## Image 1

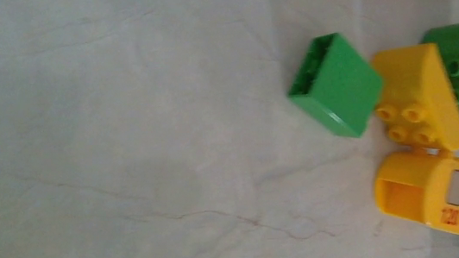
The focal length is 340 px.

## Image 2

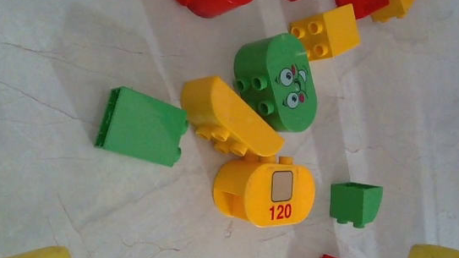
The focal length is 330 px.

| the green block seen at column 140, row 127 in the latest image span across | 1.6 inches. |
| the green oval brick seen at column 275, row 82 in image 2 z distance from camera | 7.8 inches. |
